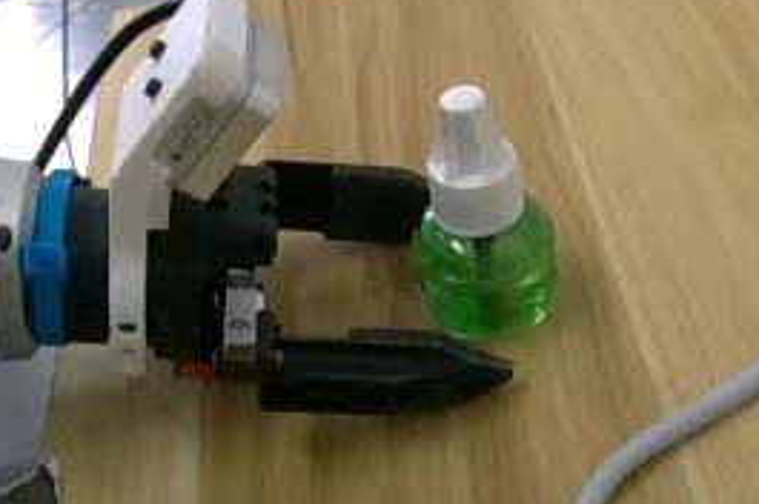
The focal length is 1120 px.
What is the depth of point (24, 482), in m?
0.098
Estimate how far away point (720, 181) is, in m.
0.392
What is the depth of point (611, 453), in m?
0.314
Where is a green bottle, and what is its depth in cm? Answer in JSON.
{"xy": [488, 236], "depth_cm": 33.3}
